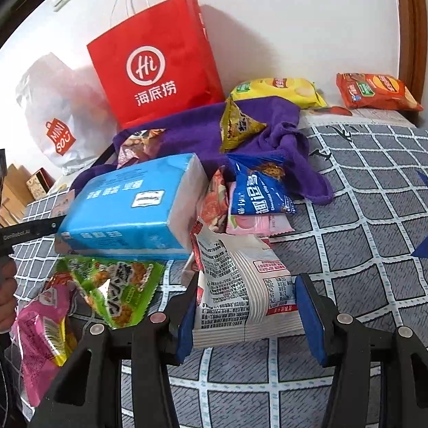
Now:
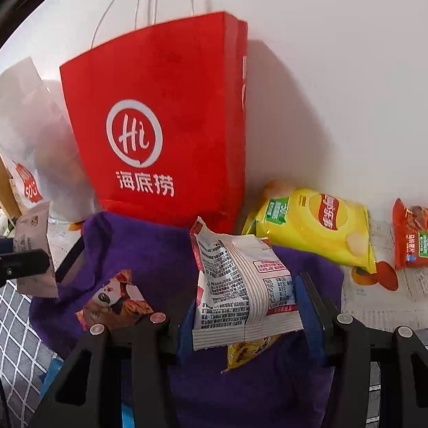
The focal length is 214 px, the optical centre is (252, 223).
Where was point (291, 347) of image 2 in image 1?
[267, 134]
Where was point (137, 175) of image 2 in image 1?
[150, 90]
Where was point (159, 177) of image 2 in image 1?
[165, 84]
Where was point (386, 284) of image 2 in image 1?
[340, 113]
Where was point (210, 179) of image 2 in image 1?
[195, 72]
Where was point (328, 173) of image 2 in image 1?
[275, 66]
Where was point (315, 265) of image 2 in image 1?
[274, 100]
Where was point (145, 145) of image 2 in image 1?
[154, 68]
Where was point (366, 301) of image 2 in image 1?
[323, 118]
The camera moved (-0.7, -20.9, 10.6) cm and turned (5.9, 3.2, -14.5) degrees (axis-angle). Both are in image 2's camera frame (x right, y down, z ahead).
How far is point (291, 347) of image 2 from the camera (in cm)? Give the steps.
In image 1: (267, 134)
Lens distortion: too large to triangulate
Depth by eye ≈ 18.3 cm
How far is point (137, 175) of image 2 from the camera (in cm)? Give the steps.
In image 1: (150, 90)
Lens distortion: too large to triangulate
Depth by eye ≈ 23.2 cm
